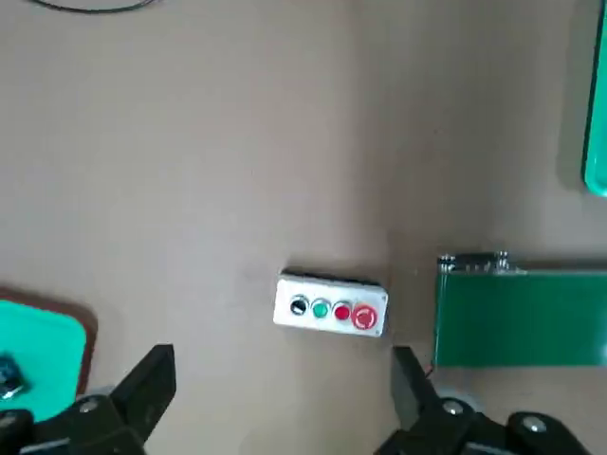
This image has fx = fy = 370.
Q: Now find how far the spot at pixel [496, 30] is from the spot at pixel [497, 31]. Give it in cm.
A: ~0.2 cm.
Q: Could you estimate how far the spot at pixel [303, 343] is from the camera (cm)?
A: ~64.3 cm.
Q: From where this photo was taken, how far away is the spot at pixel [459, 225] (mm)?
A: ~614 mm.
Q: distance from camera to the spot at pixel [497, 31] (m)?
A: ~0.571 m.
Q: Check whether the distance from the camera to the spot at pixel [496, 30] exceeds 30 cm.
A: Yep.
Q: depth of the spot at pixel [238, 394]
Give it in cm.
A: ~65.6 cm.
